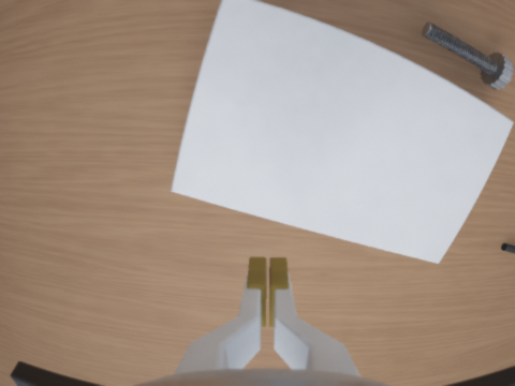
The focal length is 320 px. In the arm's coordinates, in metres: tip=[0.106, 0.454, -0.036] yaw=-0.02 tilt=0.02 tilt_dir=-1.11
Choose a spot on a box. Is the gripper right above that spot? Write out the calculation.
Box: at (334, 134)
Spot straight below the gripper: (267, 198)
Offset right in the image ≈ 0.025 m
Offset up in the image ≈ 0.042 m
Image right, in the arm's axes = (cos(yaw), sin(yaw)) = (cos(-0.02), sin(-0.02)) = (1.000, -0.020)
Image up, in the arm's axes = (-sin(yaw), cos(yaw)) = (0.020, 1.000)
Move = offset right × image right + offset up × image up = 0.025 × (1.000, -0.020) + 0.042 × (0.020, 1.000) = (0.026, 0.042) m
Target = tip + move = (0.106, 0.454) + (0.026, 0.042) = (0.132, 0.496) m
Distance to move = √(0.026² + 0.042²) = 0.049 m
Lined up (within 0.02 m)? 0.049 ≥ 0.02, so no
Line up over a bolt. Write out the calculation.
Bolt: at (493, 67)
Spot straight below the gripper: (267, 198)
Offset right in the image ≈ 0.109 m
Offset up in the image ≈ 0.078 m
Image right, in the arm's axes = (cos(yaw), sin(yaw)) = (cos(-0.02), sin(-0.02)) = (1.000, -0.020)
Image up, in the arm's axes = (-sin(yaw), cos(yaw)) = (0.020, 1.000)
Move = offset right × image right + offset up × image up = 0.109 × (1.000, -0.020) + 0.078 × (0.020, 1.000) = (0.111, 0.076) m
Target = tip + move = (0.106, 0.454) + (0.111, 0.076) = (0.217, 0.530) m
Distance to move = √(0.111² + 0.076²) = 0.135 m
Lined up already (within 0.02 m)? 0.135 ≥ 0.02, so no
